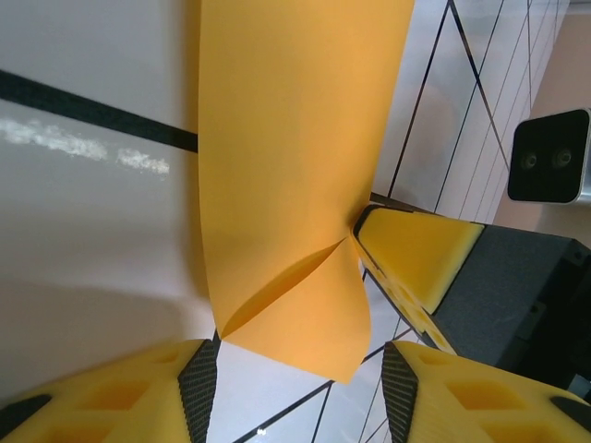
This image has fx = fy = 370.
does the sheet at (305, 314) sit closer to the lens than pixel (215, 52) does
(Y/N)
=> N
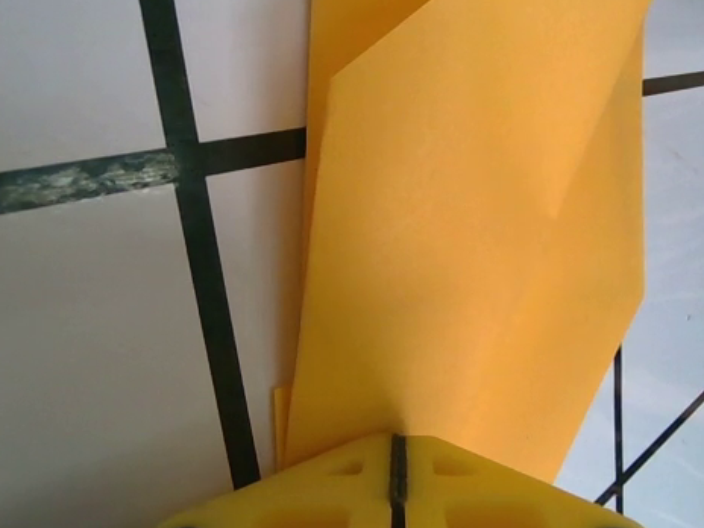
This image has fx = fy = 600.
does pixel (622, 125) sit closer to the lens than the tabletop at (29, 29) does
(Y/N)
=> N
